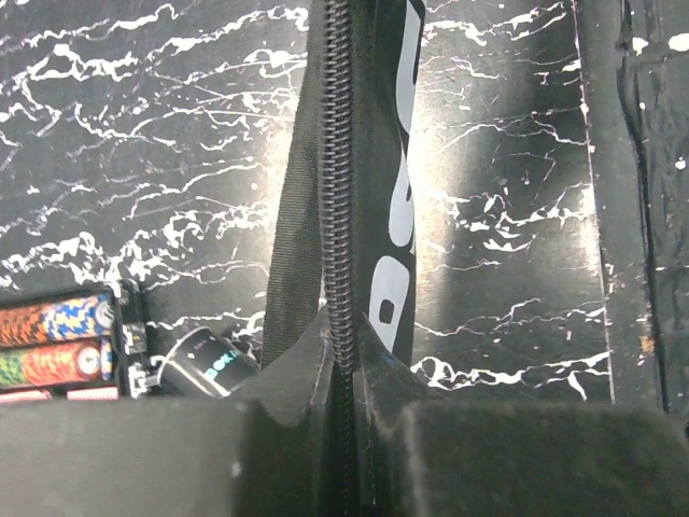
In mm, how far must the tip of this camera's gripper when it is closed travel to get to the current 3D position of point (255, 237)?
308

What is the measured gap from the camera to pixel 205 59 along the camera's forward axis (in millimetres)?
465

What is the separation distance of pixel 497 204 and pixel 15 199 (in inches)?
20.90

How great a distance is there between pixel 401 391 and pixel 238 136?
0.411 m

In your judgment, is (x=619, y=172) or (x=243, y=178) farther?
(x=243, y=178)

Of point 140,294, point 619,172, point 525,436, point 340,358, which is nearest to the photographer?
point 525,436

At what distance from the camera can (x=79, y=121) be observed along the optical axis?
0.512m

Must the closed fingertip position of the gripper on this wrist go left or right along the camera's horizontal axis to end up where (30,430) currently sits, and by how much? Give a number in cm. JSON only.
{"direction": "left", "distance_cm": 2.1}

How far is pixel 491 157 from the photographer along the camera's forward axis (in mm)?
380

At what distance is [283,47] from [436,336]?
0.299 m

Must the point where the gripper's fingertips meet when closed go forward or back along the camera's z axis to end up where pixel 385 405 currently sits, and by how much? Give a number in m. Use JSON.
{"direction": "back", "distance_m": 0.075}

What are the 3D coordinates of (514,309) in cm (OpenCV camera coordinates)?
(13.6, 4.1, 37.2)

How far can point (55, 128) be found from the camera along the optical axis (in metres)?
0.522

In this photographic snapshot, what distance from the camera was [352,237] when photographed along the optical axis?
0.325 feet

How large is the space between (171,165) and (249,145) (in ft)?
0.293

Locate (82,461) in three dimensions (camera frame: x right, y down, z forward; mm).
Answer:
(-17, 13, 30)

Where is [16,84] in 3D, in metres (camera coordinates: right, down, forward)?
(-0.380, -0.202, 0.542)

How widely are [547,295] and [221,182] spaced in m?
0.312

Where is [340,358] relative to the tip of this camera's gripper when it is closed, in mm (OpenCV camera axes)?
(0, 2, -48)

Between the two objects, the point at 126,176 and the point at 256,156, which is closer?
the point at 256,156

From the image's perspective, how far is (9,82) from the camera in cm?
54.6

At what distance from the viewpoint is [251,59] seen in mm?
449

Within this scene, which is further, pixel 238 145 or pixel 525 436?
pixel 238 145

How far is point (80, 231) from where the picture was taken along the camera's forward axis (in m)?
0.509

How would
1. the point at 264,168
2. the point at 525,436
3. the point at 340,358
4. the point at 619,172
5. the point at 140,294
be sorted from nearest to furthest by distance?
the point at 525,436, the point at 340,358, the point at 619,172, the point at 264,168, the point at 140,294

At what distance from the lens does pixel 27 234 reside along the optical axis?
53.2 centimetres

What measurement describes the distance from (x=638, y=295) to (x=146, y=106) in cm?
48.7
